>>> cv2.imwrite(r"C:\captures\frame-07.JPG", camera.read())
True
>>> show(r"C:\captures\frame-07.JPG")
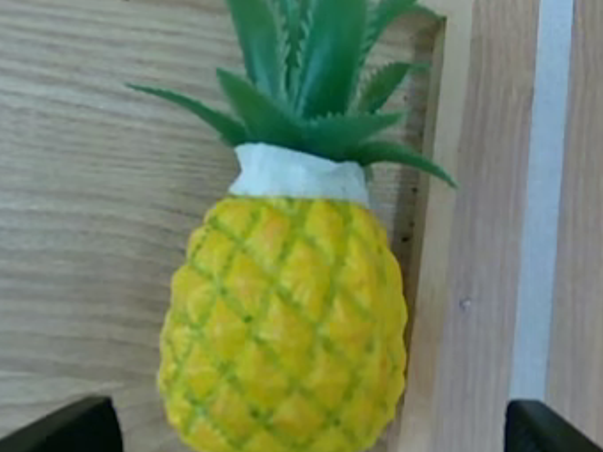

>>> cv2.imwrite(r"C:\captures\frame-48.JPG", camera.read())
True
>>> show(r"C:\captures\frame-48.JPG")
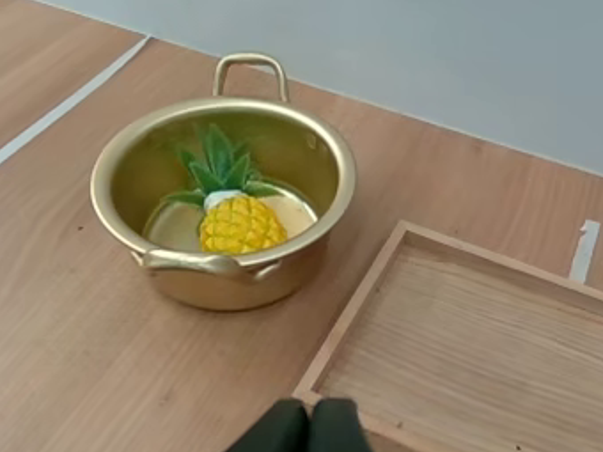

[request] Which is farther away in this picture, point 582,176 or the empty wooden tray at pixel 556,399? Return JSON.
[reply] {"value": "point 582,176"}
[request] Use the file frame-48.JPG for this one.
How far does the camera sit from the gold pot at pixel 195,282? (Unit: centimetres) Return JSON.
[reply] {"value_cm": 42.4}
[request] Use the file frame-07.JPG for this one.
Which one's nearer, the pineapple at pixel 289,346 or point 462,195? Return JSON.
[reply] {"value": "pineapple at pixel 289,346"}
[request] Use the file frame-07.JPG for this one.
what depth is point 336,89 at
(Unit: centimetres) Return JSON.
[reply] {"value_cm": 15.7}
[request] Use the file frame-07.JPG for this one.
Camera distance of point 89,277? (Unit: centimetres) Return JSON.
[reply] {"value_cm": 19.7}
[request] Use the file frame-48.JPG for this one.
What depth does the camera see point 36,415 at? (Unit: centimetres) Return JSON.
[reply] {"value_cm": 41.1}
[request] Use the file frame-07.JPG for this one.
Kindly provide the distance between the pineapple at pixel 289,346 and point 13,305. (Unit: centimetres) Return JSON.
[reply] {"value_cm": 9.3}
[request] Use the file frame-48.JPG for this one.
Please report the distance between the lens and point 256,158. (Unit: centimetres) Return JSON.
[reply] {"value_cm": 52.5}
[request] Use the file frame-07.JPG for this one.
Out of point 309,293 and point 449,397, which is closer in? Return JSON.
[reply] {"value": "point 309,293"}
